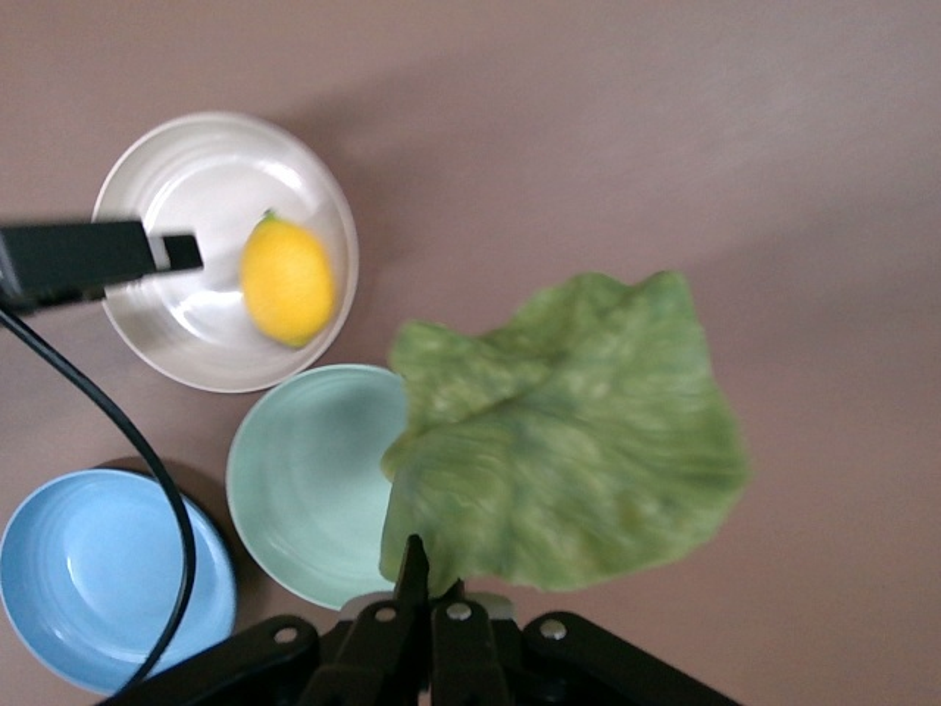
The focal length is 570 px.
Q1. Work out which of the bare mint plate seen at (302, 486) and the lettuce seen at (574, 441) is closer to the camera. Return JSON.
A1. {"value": "lettuce"}

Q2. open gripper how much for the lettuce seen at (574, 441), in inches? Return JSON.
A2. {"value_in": 3.6}

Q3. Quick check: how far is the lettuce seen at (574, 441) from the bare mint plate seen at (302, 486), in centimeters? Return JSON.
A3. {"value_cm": 34.5}

